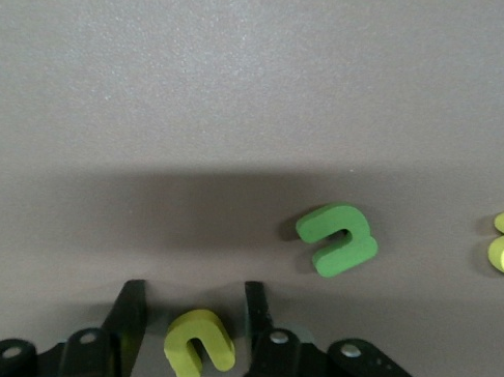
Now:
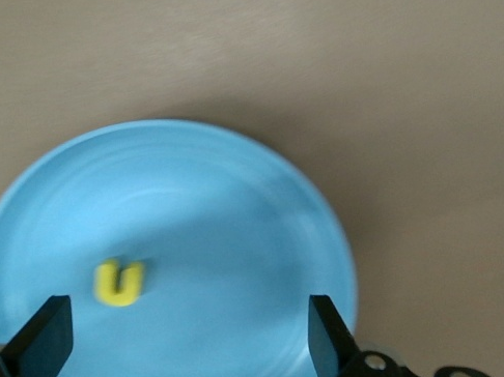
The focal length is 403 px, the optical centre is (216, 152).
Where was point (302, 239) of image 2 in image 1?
out of view
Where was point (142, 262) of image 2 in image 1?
out of view
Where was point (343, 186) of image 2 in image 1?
out of view
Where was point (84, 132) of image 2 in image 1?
out of view
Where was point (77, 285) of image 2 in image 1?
out of view
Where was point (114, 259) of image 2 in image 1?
out of view
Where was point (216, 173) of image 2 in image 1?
out of view
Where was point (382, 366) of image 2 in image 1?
on the gripper
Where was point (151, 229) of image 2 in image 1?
out of view
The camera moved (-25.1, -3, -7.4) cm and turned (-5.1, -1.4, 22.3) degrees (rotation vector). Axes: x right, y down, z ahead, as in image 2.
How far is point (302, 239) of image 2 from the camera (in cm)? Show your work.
Same point in image 1: out of view, so can't triangulate
Depth ≈ 21.3 cm
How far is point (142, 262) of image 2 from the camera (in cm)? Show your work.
Same point in image 1: out of view, so can't triangulate
Depth ≈ 22.0 cm
